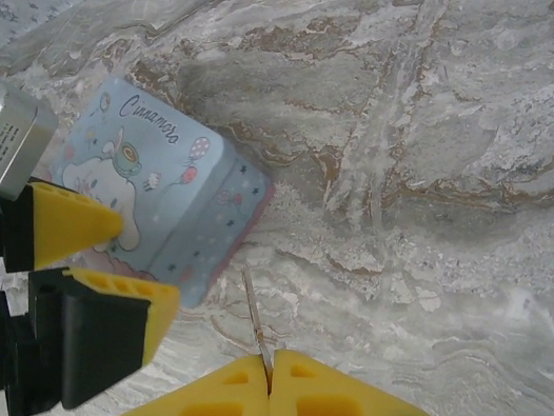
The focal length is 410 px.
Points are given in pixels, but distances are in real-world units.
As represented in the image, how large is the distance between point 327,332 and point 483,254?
0.107 m

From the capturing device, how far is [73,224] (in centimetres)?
26.6

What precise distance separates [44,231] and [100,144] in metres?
0.099

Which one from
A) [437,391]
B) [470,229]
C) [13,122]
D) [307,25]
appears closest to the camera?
[13,122]

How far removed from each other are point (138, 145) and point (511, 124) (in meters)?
0.253

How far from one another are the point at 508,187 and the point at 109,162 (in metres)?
0.278

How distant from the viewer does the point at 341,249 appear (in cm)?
28.5

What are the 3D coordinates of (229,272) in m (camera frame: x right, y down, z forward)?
(-0.038, 0.051, 0.323)

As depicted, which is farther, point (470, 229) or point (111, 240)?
point (111, 240)

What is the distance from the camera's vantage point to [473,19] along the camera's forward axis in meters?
0.296

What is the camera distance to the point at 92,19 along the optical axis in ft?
1.899

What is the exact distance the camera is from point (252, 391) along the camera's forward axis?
0.072 meters

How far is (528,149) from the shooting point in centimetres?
25.0

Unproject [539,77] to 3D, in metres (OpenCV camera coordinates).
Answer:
(0.163, -0.081, 0.261)

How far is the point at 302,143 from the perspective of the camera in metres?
0.330

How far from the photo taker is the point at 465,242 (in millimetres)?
249

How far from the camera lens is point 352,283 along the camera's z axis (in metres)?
0.273

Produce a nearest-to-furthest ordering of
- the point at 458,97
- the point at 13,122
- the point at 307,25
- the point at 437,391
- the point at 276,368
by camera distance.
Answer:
the point at 276,368, the point at 13,122, the point at 437,391, the point at 458,97, the point at 307,25

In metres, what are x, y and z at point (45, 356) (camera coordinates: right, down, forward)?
(-0.095, 0.061, 0.163)

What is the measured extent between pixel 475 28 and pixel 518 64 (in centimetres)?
4.3

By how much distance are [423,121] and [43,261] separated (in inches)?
10.72

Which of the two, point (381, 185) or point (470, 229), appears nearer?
point (470, 229)

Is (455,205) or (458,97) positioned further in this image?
(458,97)
